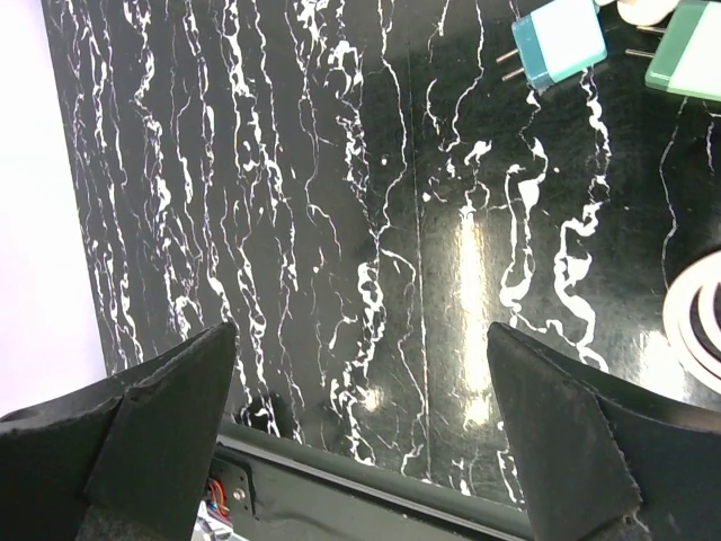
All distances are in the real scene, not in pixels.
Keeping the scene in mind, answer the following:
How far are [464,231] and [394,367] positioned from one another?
14.1cm

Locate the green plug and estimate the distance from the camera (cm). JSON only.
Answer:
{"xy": [685, 56], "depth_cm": 22.9}

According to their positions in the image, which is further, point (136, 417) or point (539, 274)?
point (539, 274)

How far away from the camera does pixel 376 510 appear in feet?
1.44

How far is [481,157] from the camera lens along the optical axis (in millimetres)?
324

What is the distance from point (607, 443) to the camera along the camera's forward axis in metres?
0.08

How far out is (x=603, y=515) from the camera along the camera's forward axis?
0.08 metres

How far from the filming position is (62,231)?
72.3 centimetres

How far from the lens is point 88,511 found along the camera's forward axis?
72mm

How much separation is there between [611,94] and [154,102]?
489 mm

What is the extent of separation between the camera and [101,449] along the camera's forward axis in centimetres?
7.5

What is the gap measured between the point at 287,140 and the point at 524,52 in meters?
0.23

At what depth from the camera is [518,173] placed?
311mm

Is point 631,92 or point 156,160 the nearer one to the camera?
point 631,92

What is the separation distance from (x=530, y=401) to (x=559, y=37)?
0.780 feet

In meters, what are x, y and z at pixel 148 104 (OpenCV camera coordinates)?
(-0.266, -0.210, 0.537)

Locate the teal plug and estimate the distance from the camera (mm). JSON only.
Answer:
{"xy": [558, 43], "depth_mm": 259}

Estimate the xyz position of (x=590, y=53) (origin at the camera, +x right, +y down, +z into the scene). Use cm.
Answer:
(13.1, -12.9, 25.3)

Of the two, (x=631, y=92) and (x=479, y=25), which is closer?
(x=631, y=92)
